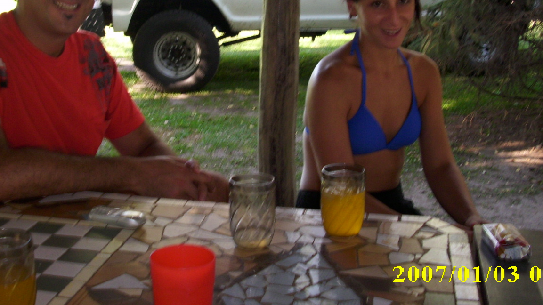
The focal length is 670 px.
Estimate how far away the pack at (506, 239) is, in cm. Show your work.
Edge pixels: (491, 223), (520, 260)
Actual size ≈ 8.2 cm
Apparent size = √((520 − 491)² + (260 − 223)²) = 47 px
Distance from the camera = focal length × actual size / apparent size = 670 × 8.2 / 47 = 116.9 cm
